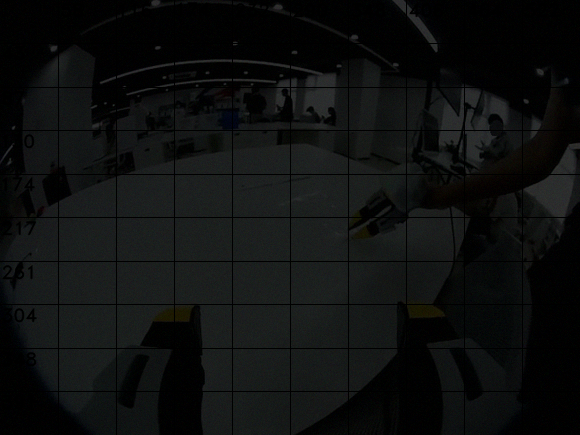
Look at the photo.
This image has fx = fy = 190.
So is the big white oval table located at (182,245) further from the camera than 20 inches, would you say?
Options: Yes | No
No

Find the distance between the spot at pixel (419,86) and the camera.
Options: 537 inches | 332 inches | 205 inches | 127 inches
127 inches

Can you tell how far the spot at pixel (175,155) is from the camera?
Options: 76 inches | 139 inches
139 inches

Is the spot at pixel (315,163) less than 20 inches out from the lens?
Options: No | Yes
No

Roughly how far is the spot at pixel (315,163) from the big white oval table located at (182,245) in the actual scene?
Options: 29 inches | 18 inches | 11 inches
29 inches

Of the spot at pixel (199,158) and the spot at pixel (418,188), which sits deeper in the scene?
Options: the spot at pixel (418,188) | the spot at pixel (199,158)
the spot at pixel (199,158)

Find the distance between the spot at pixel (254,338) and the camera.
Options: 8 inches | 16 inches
8 inches

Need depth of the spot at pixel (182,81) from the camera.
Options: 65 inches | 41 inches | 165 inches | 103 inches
165 inches

